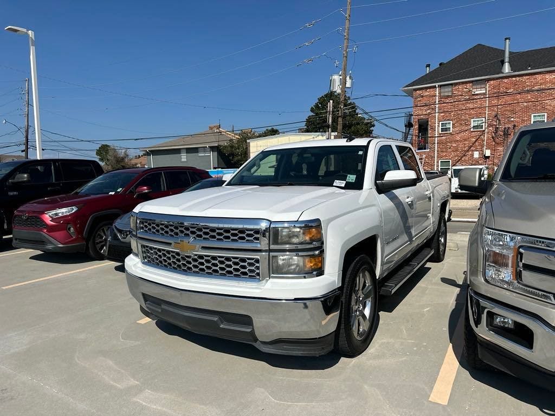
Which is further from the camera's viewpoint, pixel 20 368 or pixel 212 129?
pixel 212 129

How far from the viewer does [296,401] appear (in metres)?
2.64

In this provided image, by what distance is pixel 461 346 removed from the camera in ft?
11.1

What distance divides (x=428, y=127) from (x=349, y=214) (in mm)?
30108

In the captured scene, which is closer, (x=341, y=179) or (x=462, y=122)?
(x=341, y=179)

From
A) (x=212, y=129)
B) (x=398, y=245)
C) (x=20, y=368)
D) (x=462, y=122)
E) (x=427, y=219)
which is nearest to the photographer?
(x=20, y=368)

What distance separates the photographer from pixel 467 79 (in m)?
28.0

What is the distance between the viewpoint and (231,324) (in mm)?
2701

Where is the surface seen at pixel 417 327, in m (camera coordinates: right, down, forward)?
(1.39, 1.19, 3.78)

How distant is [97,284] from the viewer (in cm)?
559

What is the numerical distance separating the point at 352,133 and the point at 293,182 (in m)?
42.8

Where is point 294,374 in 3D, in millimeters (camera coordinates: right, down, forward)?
(134, 1302, 2982)

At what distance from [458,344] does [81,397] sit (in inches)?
123

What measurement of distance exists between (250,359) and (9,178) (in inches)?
326

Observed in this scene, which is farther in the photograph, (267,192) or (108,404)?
(267,192)

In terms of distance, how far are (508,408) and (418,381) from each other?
1.88ft

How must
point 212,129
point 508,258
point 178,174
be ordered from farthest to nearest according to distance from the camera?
point 212,129, point 178,174, point 508,258

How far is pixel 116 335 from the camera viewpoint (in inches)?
148

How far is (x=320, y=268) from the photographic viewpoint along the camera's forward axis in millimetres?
2627

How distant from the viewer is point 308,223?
8.46 ft

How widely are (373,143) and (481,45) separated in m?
33.8

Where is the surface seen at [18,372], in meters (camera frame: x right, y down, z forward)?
(-2.12, 1.35, 3.11)

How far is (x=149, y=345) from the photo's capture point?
3.51 m
